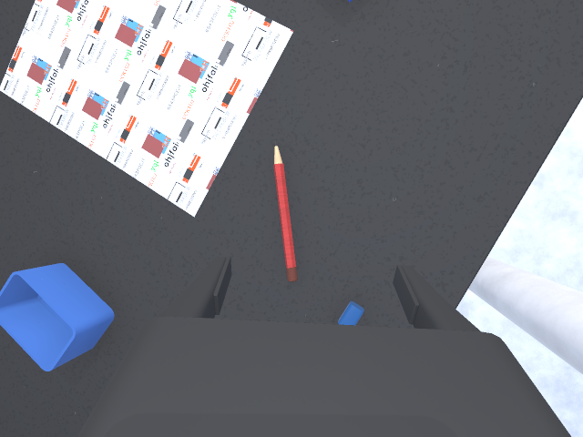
Measured point to point, the plug located at (351, 314) and the pencil located at (284, 217) are 4.3 in apart.
From where the picture was taken, the pencil located at (284, 217) is about 11.9 in away.
The depth of the bin located at (44, 322) is 14.1 in.
Between the plug located at (351, 314) and the point at (81, 356), the nearer to the camera turns out to be the plug located at (351, 314).
The real-world distance between the point at (567, 66) and the bin located at (44, 322) is approximately 22.5 in.
Between the point at (567, 66) and the point at (116, 188), the one that lies farther from the camera is the point at (116, 188).
